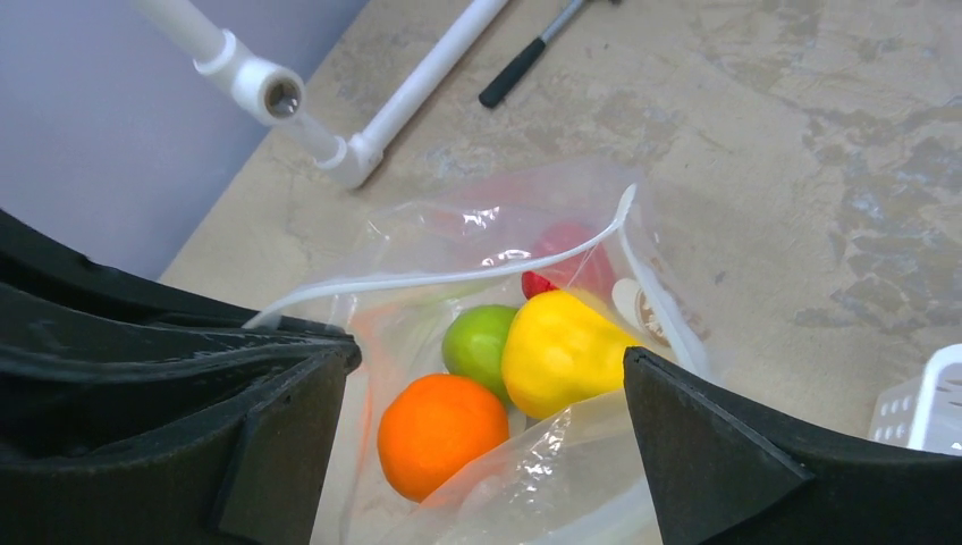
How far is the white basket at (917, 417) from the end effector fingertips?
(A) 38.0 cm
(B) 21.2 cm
B
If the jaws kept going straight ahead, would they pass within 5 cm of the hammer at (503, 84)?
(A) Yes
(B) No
B
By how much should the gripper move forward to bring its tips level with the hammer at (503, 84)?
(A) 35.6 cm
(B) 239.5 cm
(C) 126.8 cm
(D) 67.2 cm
A
